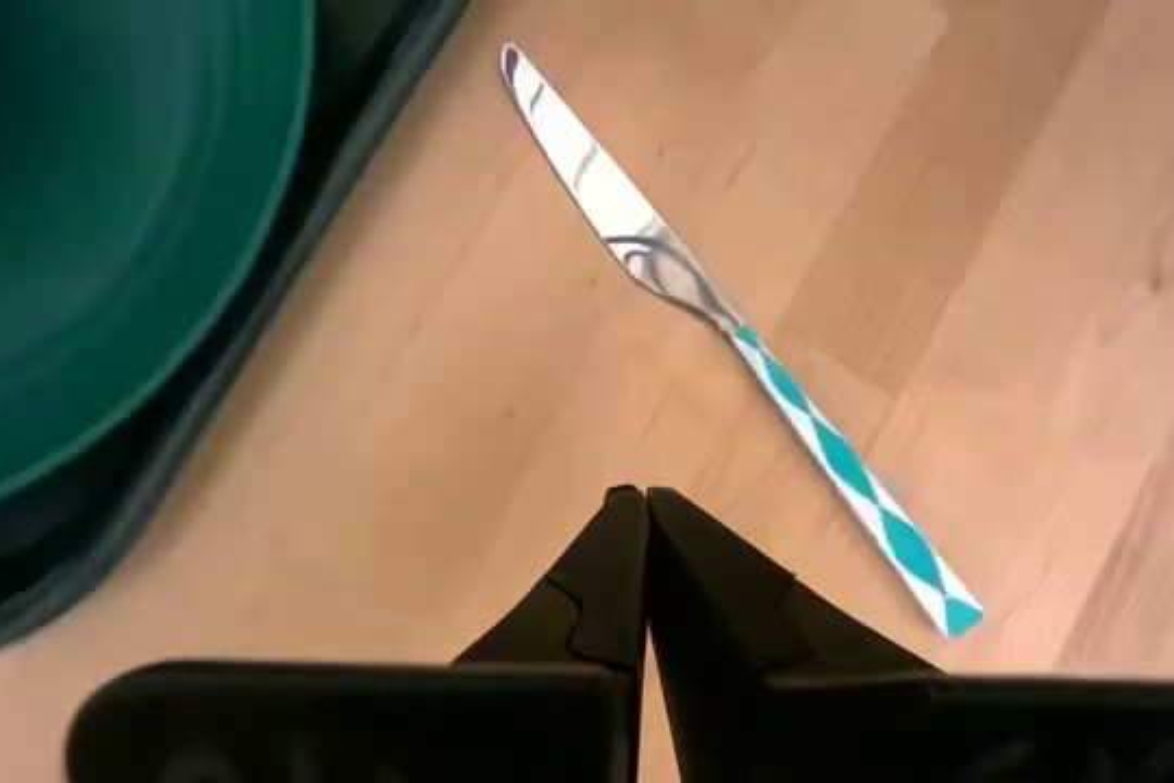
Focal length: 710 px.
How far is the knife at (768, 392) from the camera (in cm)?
23.0
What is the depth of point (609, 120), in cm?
22.5
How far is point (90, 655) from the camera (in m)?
0.196
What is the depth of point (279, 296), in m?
0.195
